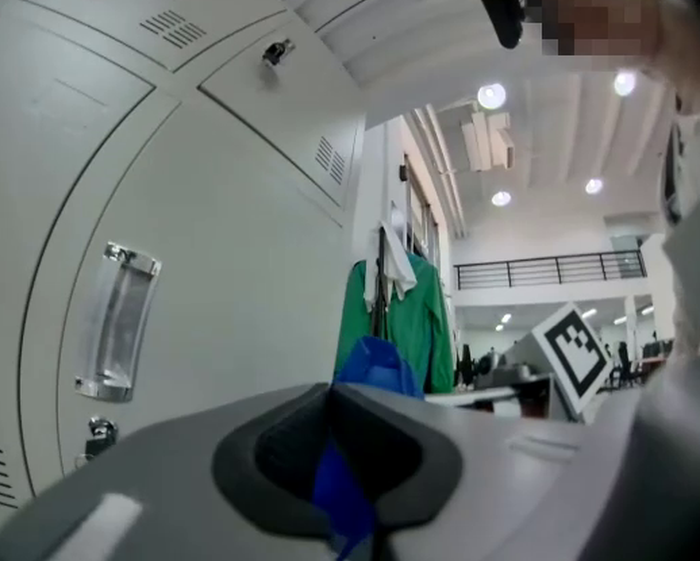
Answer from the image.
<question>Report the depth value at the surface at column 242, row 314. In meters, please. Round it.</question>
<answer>0.17</answer>
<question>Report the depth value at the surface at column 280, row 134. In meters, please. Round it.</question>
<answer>0.22</answer>
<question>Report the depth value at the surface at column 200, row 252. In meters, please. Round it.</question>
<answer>0.14</answer>
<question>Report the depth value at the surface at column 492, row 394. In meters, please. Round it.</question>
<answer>0.11</answer>
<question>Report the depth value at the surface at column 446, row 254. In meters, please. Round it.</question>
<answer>5.87</answer>
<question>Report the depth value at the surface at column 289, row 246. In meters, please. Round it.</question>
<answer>0.23</answer>
